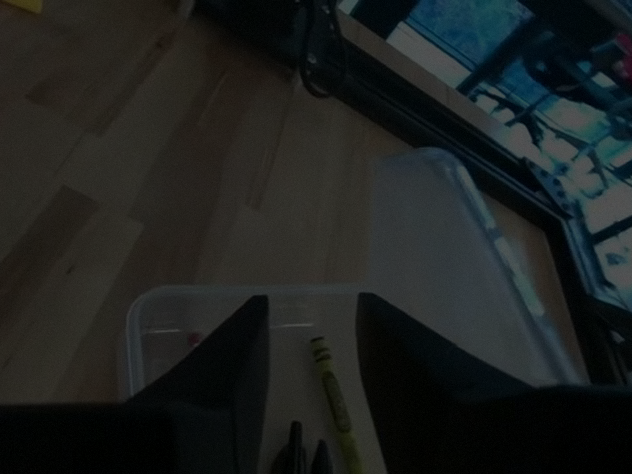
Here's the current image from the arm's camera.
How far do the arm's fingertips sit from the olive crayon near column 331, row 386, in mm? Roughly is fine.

123

